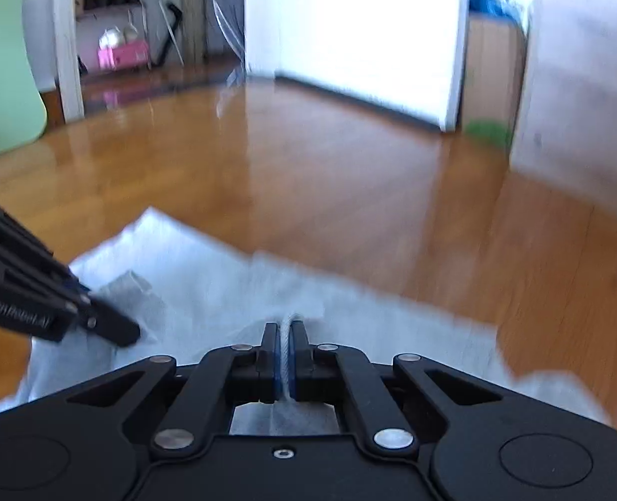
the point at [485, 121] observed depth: 76.1 cm
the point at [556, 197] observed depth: 53.3 cm
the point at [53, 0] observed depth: 56.8 cm
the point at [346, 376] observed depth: 8.2 cm
